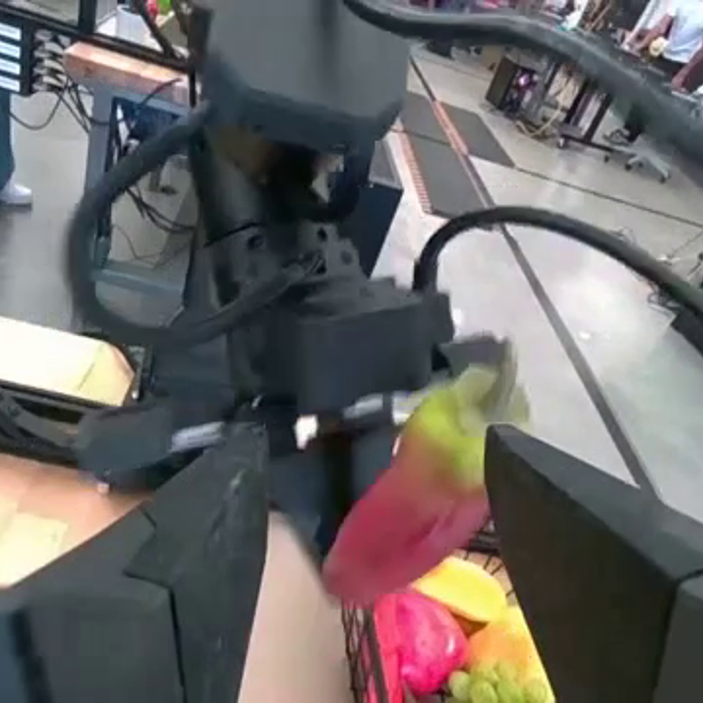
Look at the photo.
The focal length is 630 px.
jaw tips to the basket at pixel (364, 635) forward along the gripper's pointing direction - 292 millimetres.
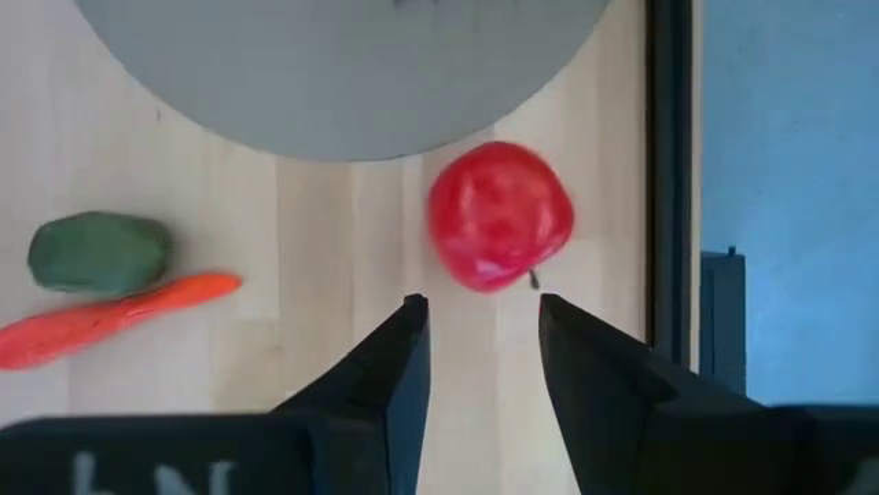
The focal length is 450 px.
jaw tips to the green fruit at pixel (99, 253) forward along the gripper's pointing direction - 124 millimetres.
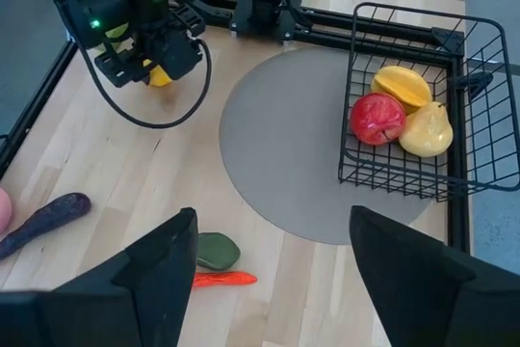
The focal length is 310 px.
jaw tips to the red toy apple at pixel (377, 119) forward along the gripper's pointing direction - 379 millimetres.
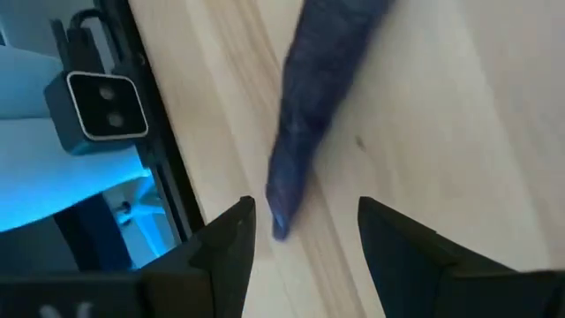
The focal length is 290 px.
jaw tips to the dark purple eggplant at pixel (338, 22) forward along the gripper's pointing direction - 44 millimetres.
